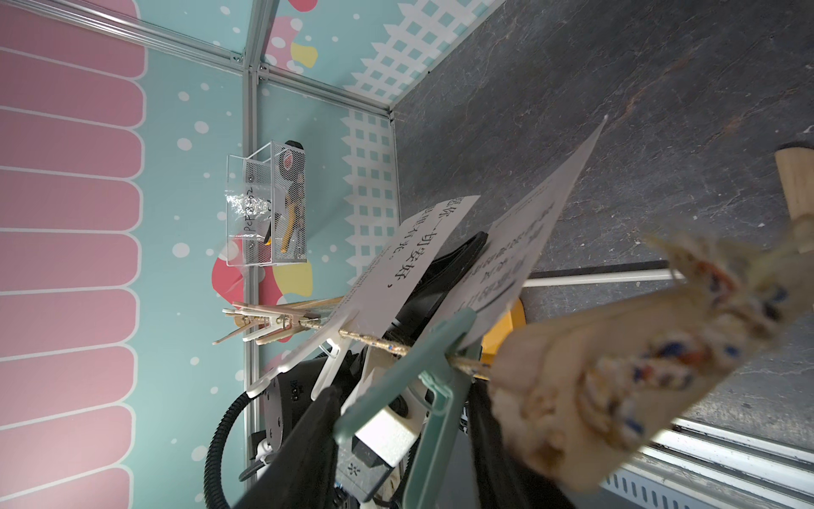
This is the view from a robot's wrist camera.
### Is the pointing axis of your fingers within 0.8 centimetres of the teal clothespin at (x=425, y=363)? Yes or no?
no

